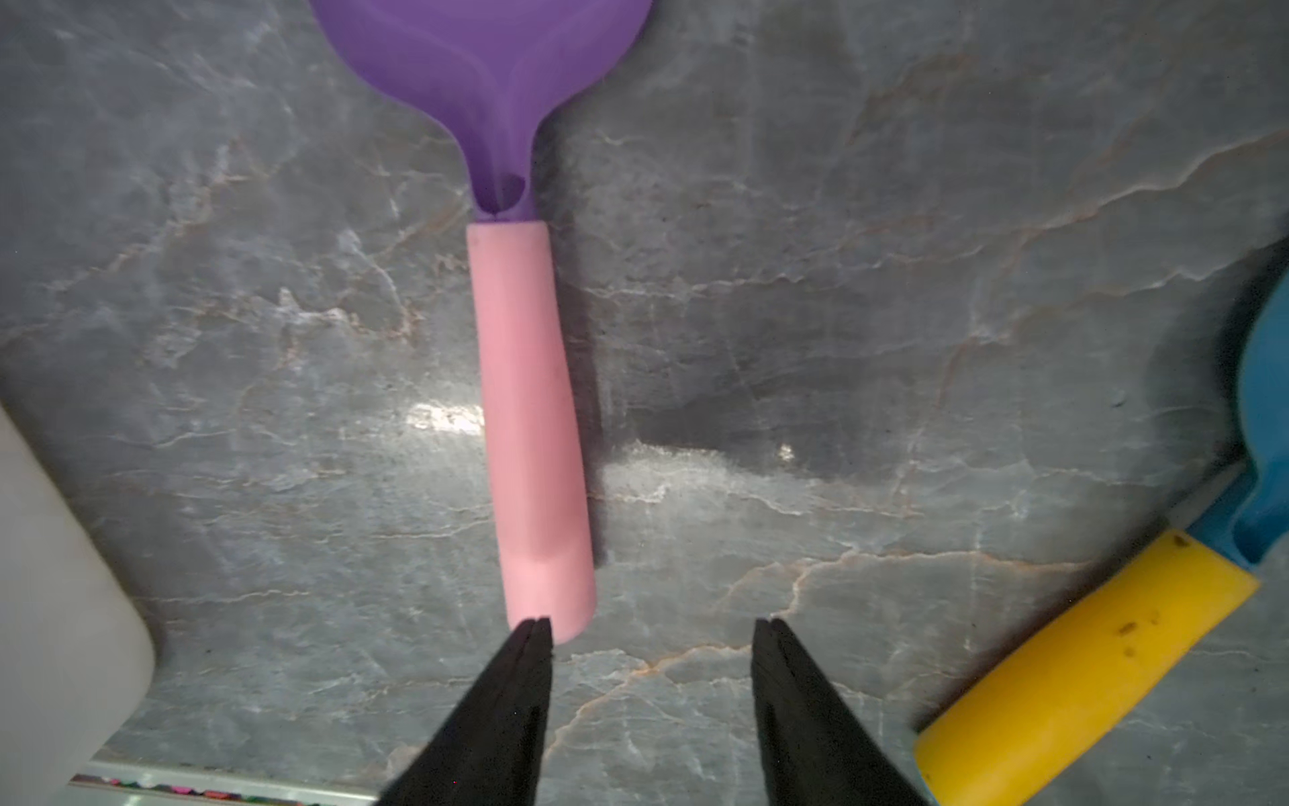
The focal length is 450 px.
the pink handle at x=530, y=421 span across ... 22 millimetres
the pink handle at x=530, y=421 real-world length ... 101 millimetres
